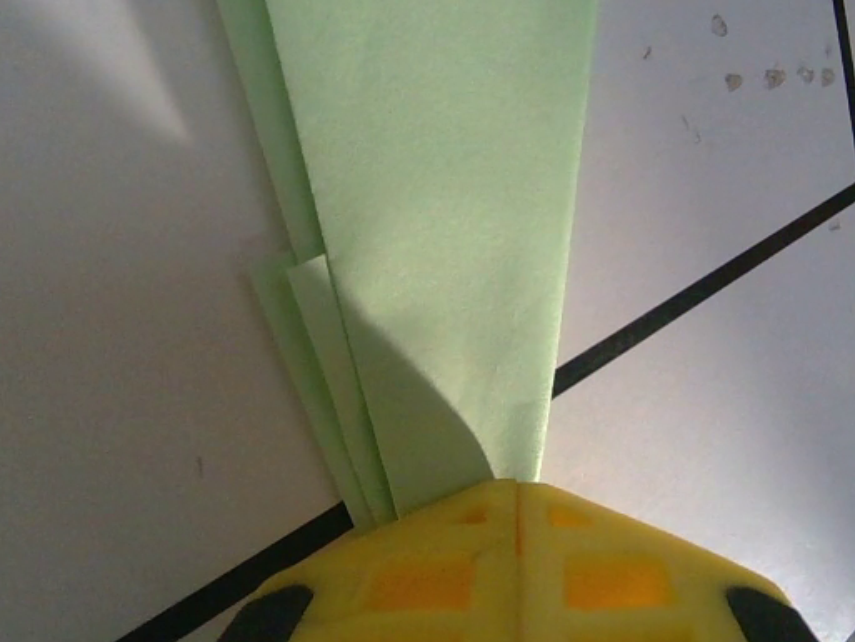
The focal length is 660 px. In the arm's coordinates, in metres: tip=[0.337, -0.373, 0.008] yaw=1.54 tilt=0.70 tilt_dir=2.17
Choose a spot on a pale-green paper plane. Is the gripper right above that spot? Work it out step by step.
Pale-green paper plane: at (435, 124)
Where the gripper would land: (501, 512)
Error right in the image ≈ -0.011 m
Error up in the image ≈ 0.055 m
Image right, in the arm's axes = (cos(yaw), sin(yaw)) = (cos(1.54), sin(1.54)) = (0.031, 1.000)
Image up, in the arm's axes = (-sin(yaw), cos(yaw)) = (-1.000, 0.031)
Move = error right × image right + error up × image up = -0.011 × (0.031, 1.000) + 0.055 × (-1.000, 0.031) = (-0.055, -0.009) m
Goal = tip + move = (0.337, -0.373) + (-0.055, -0.009) = (0.282, -0.382) m
Distance to move = √((-0.055)² + (-0.009)²) = 0.056 m
Lined up (within 0.02 m)? 0.056 ≥ 0.02, so no
